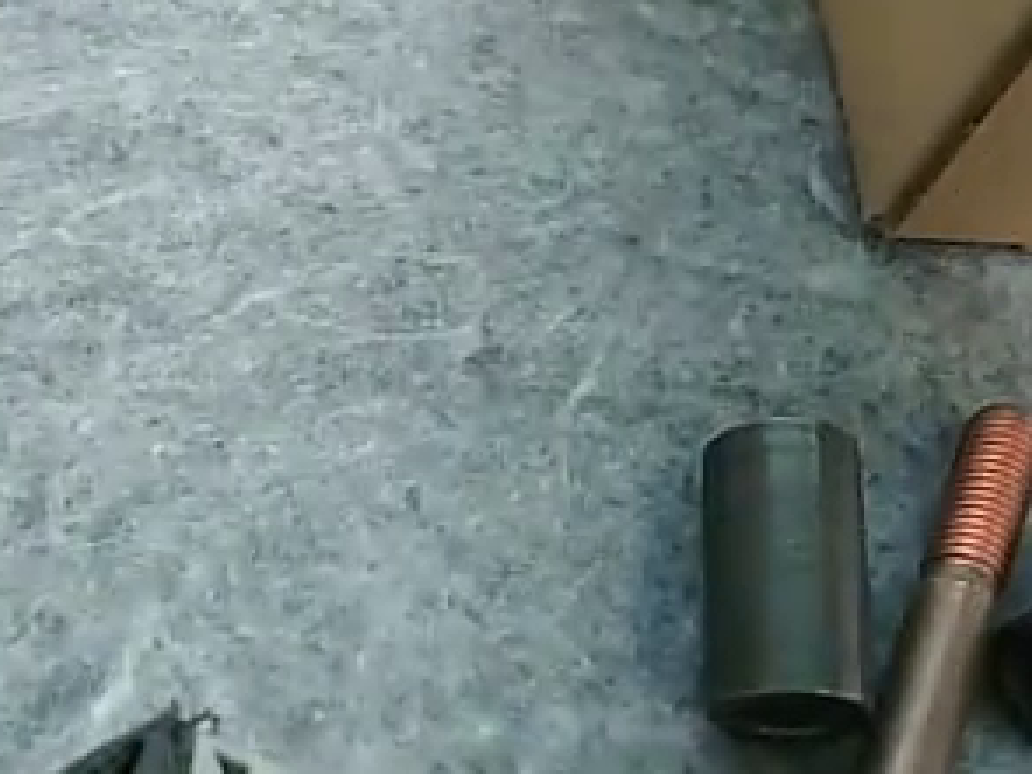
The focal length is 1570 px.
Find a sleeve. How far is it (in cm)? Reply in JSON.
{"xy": [785, 572], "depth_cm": 17.3}
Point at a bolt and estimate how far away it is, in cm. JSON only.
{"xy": [911, 702], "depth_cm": 17.3}
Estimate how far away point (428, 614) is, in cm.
18.1
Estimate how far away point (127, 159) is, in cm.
20.6
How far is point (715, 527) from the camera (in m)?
0.180
